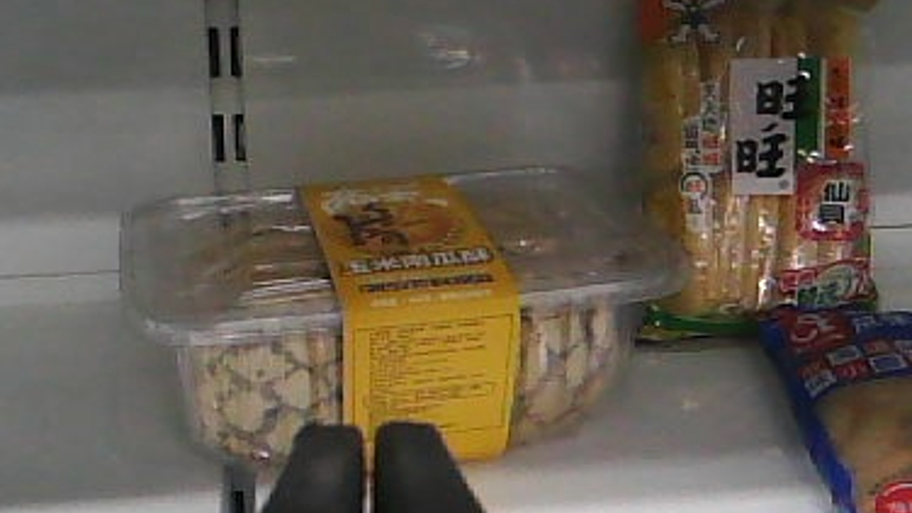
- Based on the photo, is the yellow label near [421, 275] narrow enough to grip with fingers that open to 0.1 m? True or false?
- true
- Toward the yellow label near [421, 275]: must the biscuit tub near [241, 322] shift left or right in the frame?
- right
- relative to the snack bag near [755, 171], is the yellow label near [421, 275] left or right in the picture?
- left
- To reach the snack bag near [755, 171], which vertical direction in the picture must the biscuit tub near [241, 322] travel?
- up
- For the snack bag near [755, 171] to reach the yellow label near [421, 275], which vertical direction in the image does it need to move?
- down
